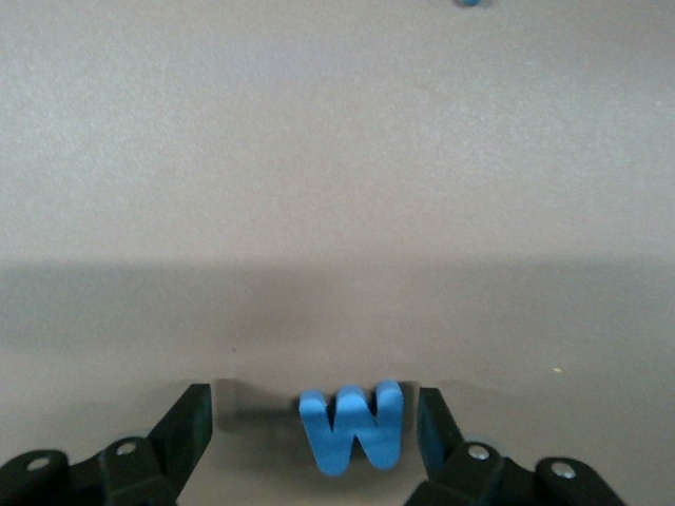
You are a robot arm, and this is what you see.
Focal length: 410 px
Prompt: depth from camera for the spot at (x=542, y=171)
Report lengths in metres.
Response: About 0.15 metres

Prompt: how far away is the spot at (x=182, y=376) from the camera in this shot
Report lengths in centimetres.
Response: About 15 centimetres

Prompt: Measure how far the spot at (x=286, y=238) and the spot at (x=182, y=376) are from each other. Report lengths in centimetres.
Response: About 7 centimetres

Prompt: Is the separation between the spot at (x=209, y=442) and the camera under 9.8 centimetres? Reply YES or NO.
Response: NO

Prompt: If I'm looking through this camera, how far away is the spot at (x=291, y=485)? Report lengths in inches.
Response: About 6 inches

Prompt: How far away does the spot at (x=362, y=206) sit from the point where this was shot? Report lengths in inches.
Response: About 6 inches

